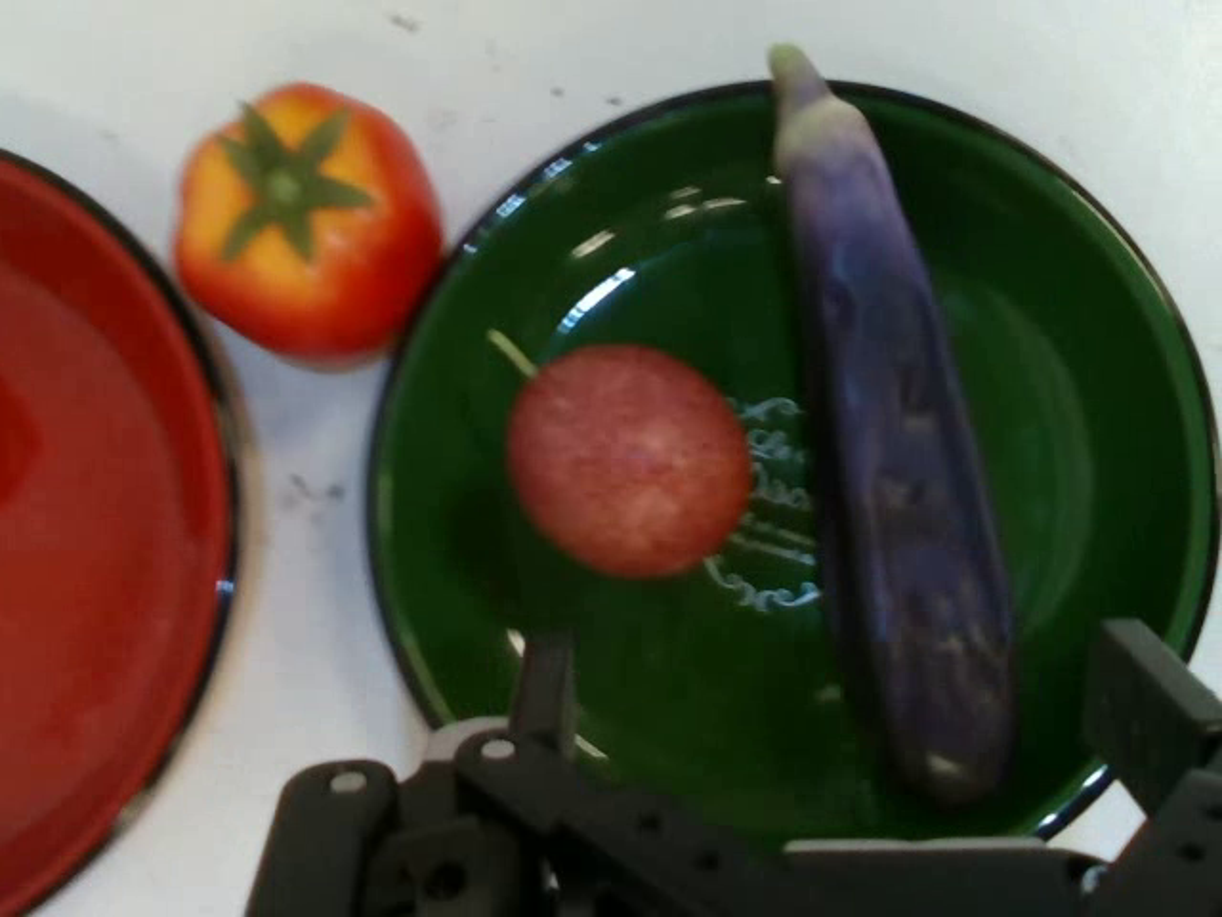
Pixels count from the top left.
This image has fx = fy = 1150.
Trading the positions of the long purple eggplant at (896, 440) and the round pinkish-red fruit at (629, 461), which of them, the long purple eggplant at (896, 440) or the round pinkish-red fruit at (629, 461), moves to the left? the long purple eggplant
If a marble started at the green plate at (1070, 383) and rolled straight toward the left edge of the photo, would it cross the photo's centre line? yes
